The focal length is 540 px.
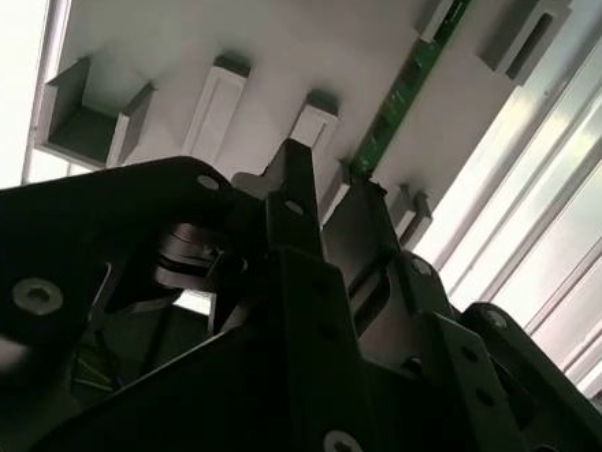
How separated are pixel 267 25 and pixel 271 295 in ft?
0.63

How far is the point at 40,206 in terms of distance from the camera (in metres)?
0.08

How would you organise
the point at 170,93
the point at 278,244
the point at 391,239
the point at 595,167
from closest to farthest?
1. the point at 278,244
2. the point at 391,239
3. the point at 170,93
4. the point at 595,167

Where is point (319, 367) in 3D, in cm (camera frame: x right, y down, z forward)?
(0.2, 1.9, 7.4)

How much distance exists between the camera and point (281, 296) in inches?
3.32

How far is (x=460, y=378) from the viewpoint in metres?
0.09

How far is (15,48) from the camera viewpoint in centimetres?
26.4

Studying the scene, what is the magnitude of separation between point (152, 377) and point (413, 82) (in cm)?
20.0

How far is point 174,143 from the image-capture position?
281 millimetres

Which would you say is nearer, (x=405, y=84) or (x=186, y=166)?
(x=186, y=166)

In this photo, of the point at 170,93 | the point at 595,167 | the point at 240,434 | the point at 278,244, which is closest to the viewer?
the point at 240,434

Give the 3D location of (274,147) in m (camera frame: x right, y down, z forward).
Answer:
(-0.014, -0.041, 0.280)

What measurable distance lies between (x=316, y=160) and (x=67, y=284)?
0.717 ft

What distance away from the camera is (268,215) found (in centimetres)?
10.9

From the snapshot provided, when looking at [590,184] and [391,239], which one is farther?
[590,184]

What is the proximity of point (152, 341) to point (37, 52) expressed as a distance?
1.19 m

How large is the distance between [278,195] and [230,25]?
0.16 metres

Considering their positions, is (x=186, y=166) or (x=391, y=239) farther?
(x=391, y=239)

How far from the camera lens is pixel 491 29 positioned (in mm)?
246

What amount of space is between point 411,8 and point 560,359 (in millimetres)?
254

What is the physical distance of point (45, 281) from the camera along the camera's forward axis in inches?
2.80

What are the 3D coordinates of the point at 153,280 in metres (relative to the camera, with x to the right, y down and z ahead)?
(-0.029, 0.010, 0.105)

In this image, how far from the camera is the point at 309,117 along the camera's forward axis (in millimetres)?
261
